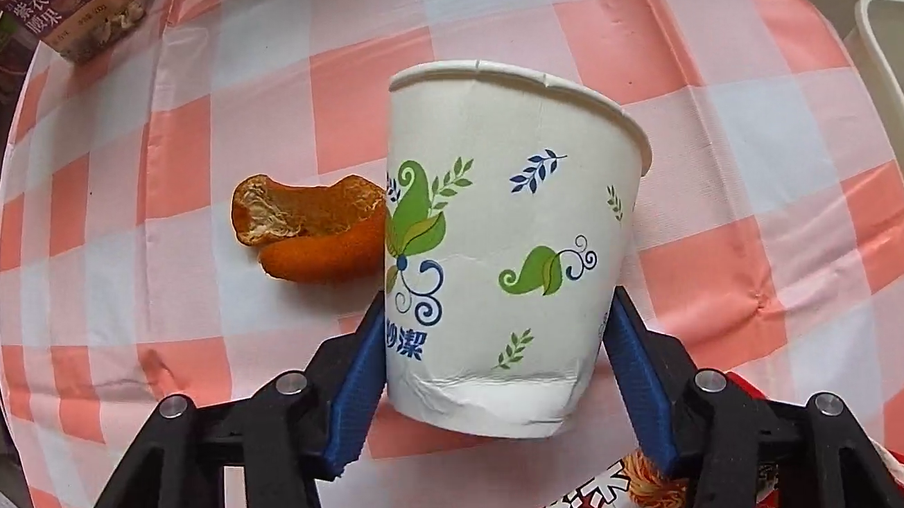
True or false: from the camera, it is false that the white paper cup is right of the orange peel?
Answer: False
After rotating this photo by 180 degrees, is the orange peel to the right or left of the white paper cup?
Answer: Right
